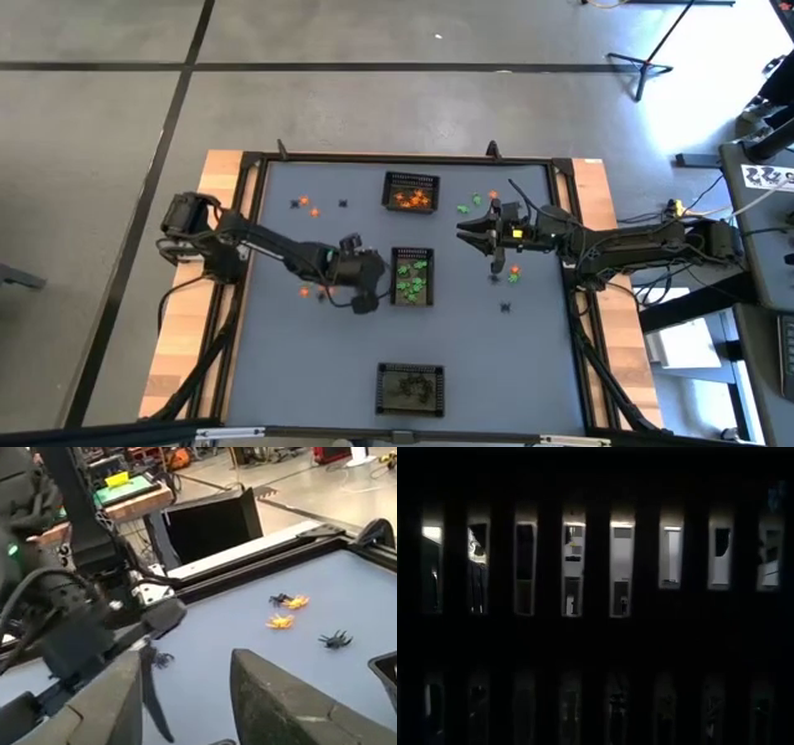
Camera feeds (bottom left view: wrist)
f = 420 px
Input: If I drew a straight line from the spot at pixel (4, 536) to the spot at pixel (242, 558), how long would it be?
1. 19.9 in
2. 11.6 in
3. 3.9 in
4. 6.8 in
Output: 1
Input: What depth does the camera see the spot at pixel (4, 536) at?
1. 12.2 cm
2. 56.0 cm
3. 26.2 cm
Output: 3
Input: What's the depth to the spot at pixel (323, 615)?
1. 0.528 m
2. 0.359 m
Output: 1
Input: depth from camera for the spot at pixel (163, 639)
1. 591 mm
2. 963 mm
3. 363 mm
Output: 1
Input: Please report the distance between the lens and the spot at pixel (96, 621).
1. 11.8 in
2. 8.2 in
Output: 1
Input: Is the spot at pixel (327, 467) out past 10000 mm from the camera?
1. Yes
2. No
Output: 2
